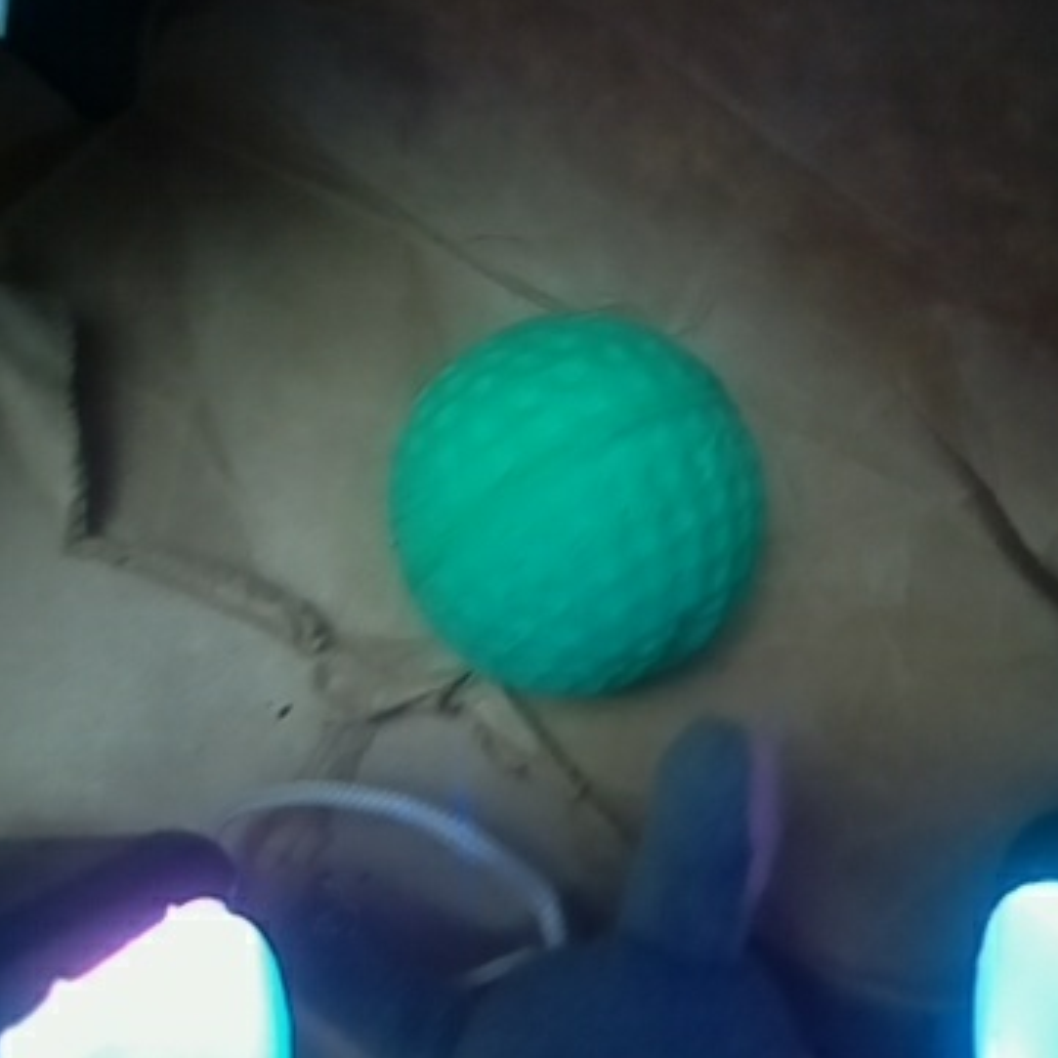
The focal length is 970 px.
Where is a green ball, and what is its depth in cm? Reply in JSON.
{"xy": [578, 505], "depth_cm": 9.0}
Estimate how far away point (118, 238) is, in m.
0.12
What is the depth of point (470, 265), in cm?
12.7
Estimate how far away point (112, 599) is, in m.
0.12
